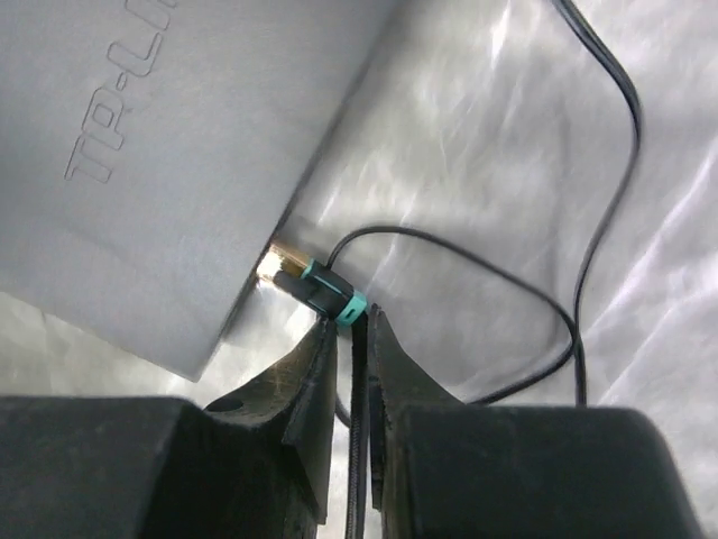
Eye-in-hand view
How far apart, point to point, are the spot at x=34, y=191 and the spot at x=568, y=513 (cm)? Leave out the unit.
15.8
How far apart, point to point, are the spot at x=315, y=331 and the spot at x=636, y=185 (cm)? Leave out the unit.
10.9
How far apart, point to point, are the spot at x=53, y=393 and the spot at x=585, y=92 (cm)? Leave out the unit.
21.5
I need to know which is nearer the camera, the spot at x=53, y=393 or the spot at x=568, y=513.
spot at x=568, y=513
